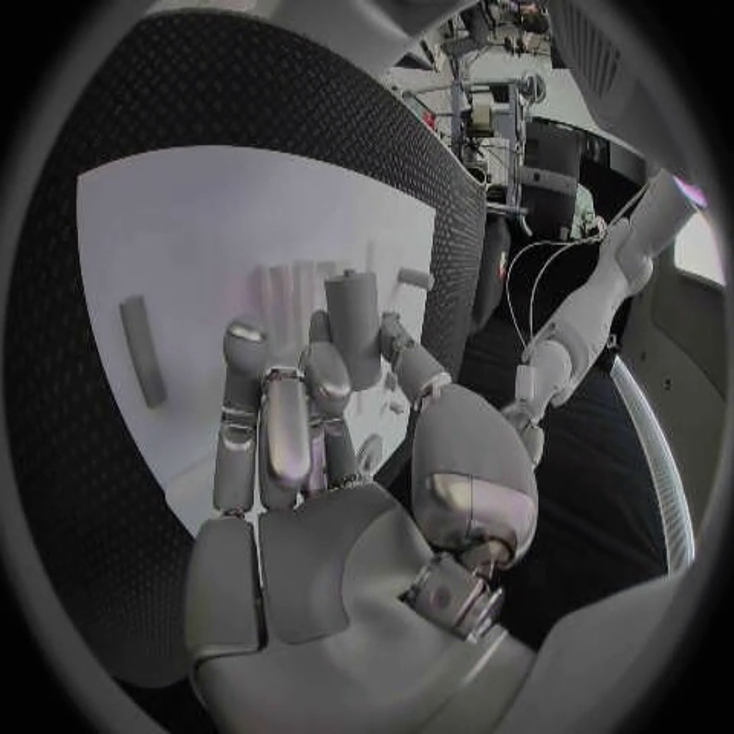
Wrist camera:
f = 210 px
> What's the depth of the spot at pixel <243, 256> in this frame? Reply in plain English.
Looks like 11.3 cm.
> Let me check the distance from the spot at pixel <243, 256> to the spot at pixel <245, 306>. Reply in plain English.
Just about 2.7 cm.
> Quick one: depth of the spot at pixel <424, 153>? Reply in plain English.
The depth is 22.1 cm.
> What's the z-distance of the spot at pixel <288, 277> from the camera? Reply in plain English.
I'd say 14.1 cm.
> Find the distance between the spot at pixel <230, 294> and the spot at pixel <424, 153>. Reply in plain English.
roughly 28.6 cm
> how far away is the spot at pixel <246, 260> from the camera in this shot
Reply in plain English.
Maybe 11.6 cm.
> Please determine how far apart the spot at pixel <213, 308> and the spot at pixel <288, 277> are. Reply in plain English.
That's roughly 5.6 cm.
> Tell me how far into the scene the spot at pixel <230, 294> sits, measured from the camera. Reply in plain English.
That's 11.4 cm.
